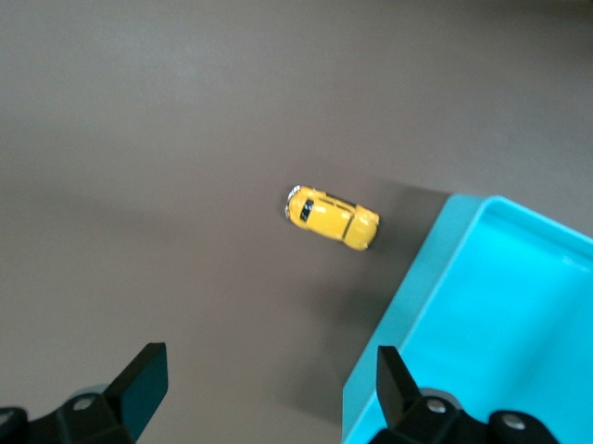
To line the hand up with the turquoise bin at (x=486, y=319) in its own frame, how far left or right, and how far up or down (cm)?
It's 25.3 cm right and 9.6 cm down in the gripper's frame.

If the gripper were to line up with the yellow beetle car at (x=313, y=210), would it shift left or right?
Right, judging by the image.

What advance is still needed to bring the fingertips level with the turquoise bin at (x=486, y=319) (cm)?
27.7 cm in the pointing direction.

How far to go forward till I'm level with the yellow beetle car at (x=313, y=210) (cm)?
Roughly 24.1 cm.

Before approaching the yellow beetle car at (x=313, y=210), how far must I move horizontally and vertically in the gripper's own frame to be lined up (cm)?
It's 2.9 cm right and 4.7 cm up.

